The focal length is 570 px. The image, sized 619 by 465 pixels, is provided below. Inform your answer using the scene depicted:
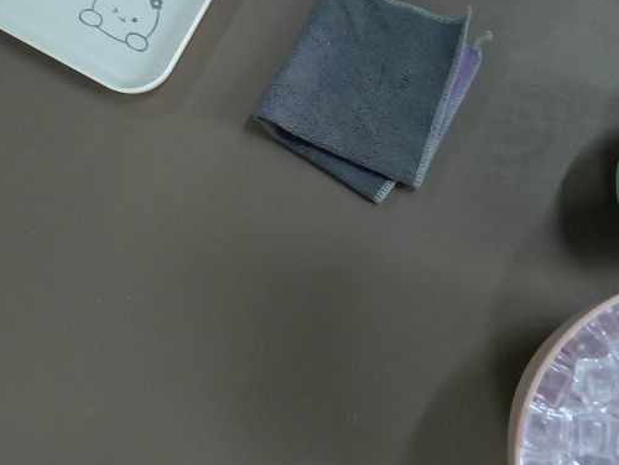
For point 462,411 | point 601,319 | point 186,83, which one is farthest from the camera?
point 186,83

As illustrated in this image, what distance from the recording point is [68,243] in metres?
0.415

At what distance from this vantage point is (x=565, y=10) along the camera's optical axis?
41.3 cm

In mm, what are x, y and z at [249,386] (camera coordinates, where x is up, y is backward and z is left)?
(-107, -402, 42)

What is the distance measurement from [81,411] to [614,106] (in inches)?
17.08

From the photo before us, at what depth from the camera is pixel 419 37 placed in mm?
407

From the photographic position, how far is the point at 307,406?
399mm

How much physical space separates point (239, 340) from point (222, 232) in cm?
7.7

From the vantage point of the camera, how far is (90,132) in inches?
16.57

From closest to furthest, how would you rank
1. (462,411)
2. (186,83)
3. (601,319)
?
(601,319) → (462,411) → (186,83)

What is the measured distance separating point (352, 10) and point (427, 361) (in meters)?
0.253

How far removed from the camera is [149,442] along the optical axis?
402mm

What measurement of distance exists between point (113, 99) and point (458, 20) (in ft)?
0.852

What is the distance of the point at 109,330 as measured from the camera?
0.409 m

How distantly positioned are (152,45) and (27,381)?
0.261 meters

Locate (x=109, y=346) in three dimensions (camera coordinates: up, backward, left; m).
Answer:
(-0.081, -0.408, 0.143)

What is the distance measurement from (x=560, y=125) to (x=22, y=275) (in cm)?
40.1

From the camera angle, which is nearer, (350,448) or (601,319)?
(601,319)

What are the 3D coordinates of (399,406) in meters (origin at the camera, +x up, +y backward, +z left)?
(-0.118, -0.397, -0.061)

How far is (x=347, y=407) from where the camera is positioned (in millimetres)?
398

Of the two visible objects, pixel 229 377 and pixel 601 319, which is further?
pixel 229 377

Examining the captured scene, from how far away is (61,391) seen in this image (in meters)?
0.407
